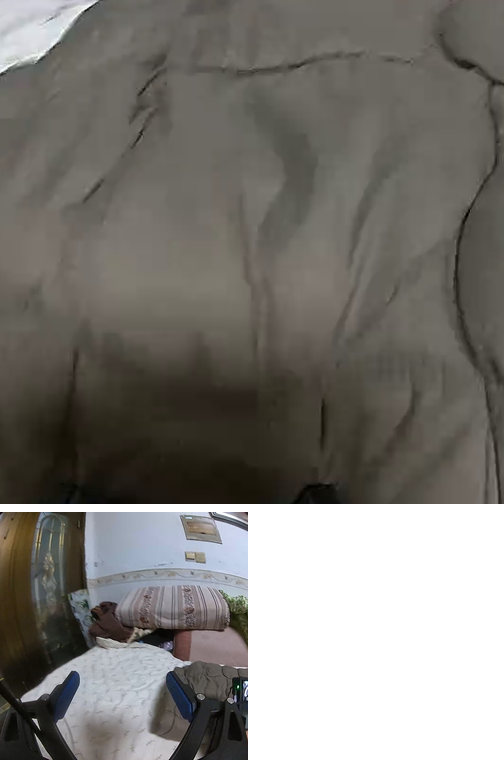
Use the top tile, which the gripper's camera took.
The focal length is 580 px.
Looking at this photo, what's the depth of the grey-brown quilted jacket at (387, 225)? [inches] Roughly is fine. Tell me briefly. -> About 6 in.
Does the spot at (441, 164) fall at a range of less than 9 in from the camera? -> Yep
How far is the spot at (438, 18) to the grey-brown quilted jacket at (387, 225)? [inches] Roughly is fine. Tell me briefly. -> Close to 5 in.
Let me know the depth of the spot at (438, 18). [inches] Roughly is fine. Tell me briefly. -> Looks like 8 in.
